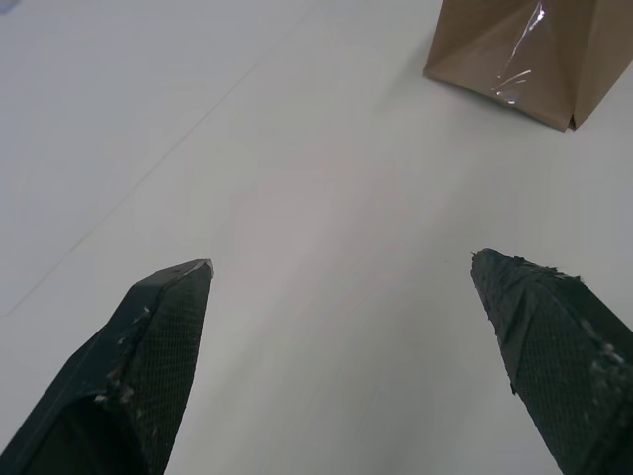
(1) Where in the image do you see the bag, and how far from the camera (in cm)?
Solution: <524, 49>, 25.3 cm
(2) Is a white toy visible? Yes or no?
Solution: no
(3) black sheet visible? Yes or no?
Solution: no
